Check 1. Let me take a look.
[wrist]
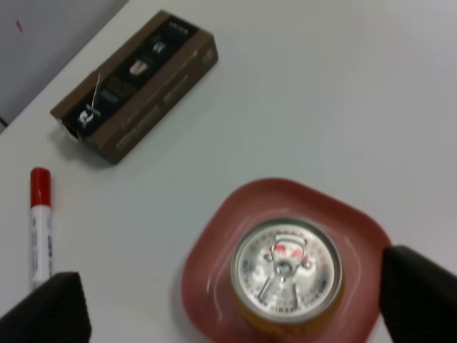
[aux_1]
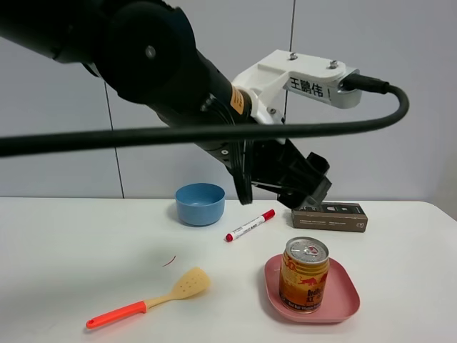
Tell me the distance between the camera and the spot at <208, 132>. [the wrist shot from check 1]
43.9 cm
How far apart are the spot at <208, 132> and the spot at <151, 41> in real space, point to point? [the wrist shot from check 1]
13.4 cm
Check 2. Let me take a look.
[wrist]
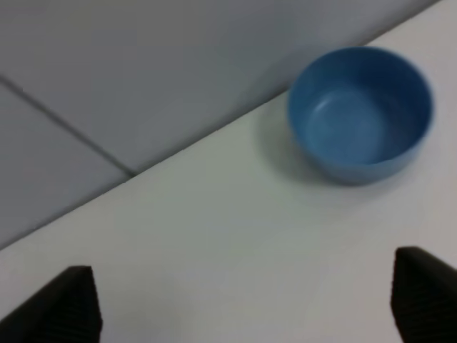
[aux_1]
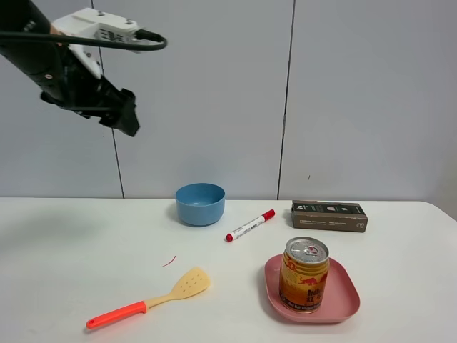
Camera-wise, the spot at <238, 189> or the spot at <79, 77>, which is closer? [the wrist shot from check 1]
the spot at <238, 189>
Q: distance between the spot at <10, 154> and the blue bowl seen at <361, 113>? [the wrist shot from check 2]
29.7 cm
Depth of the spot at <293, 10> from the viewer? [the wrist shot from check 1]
52.8 cm
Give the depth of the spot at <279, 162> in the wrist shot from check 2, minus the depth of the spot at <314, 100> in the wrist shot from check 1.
-7.0 cm
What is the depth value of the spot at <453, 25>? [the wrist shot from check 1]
48.0 cm
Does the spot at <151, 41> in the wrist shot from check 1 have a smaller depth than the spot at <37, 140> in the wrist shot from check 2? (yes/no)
no
